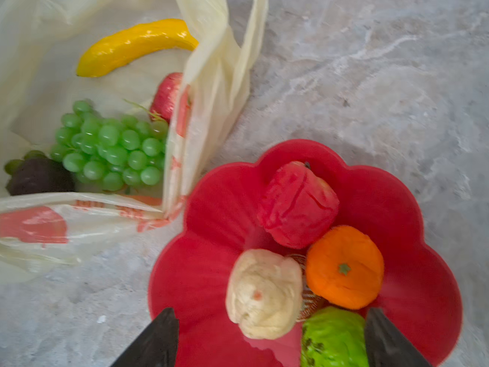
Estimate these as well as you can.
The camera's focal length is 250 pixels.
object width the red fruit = 6.4 cm
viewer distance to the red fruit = 21.0 cm
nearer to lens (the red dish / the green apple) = the green apple
